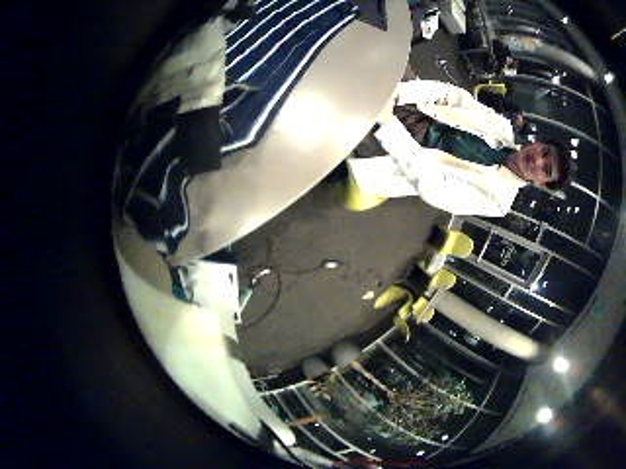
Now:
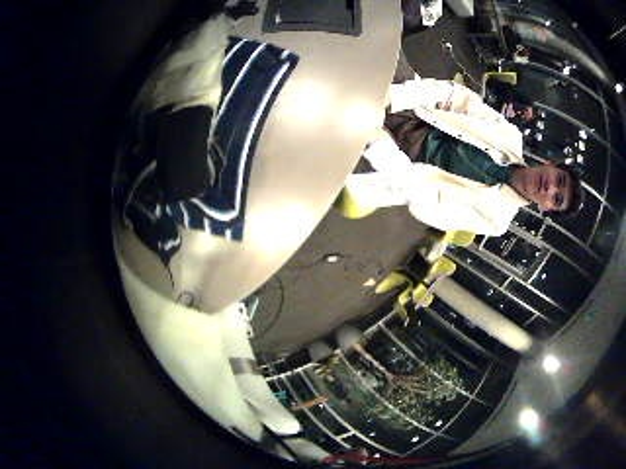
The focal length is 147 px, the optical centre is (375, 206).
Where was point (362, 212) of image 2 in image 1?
[367, 203]
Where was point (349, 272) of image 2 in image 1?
[348, 281]
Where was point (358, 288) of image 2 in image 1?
[358, 299]
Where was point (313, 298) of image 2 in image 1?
[310, 308]
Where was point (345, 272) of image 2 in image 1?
[344, 281]
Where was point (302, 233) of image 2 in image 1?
[327, 166]
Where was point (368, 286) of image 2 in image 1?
[368, 298]
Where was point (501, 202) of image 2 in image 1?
[501, 182]
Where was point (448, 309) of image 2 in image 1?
[450, 324]
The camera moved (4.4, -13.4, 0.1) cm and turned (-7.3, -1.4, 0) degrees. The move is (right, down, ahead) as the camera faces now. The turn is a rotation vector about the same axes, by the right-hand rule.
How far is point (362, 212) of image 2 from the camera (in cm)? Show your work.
Same point in image 1: (367, 203)
Lens distortion: small
With the camera's turn undone = (367, 203) rotated by (7.3, 1.4, 0) degrees = (371, 184)
Disparity in y = 184 − 212 = -28 px
Pixels from centre = 184 − 206 = -22 px
Depth = (focal length × move down − pixels from centre × move ahead) / disparity = (147 × (-13.4) − (-22) × 0.1) / (-28) = (-1969.8 − (-2.2)) / (-28) = -1967.6 / (-28) = 70.3 cm
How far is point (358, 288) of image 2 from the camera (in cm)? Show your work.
Same point in image 1: (358, 299)
Lens distortion: too large to triangulate
Estimated depth ≈ 199.4 cm
